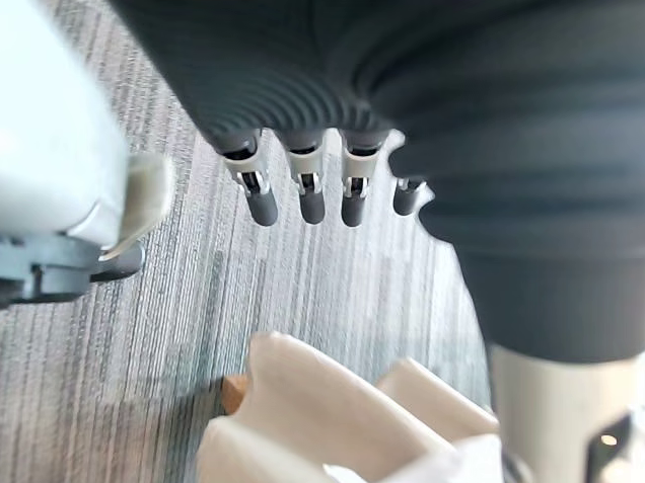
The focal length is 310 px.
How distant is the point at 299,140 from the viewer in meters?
0.110

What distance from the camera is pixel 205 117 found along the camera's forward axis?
0.089m

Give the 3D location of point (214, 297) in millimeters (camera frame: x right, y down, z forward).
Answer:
(-159, 82, 455)

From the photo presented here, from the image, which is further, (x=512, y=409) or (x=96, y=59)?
(x=96, y=59)

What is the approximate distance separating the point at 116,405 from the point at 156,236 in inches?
8.54

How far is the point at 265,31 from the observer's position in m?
0.059

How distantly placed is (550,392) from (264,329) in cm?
46.8

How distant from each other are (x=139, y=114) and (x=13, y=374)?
33.2cm

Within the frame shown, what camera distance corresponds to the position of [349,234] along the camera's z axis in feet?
1.983

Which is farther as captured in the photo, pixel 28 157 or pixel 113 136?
pixel 113 136

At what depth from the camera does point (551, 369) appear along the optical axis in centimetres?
6.0

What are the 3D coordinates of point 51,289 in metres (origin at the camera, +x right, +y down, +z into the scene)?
(-0.086, 0.015, 0.100)

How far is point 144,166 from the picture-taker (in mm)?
138

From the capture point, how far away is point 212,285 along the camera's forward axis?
45.5 cm

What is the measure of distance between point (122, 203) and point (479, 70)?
132 mm

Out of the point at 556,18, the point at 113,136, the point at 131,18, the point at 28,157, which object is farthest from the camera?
the point at 113,136

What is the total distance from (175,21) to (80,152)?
6.2 cm

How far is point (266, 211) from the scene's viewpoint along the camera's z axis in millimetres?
165

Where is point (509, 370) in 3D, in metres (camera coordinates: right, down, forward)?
(0.042, 0.029, 0.067)

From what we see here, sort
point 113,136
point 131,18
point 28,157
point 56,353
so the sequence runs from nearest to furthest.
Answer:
point 131,18 < point 28,157 < point 113,136 < point 56,353

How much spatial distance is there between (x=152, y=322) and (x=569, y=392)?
452 mm

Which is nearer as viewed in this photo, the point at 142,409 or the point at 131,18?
the point at 131,18

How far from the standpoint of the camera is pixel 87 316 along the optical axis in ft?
1.231
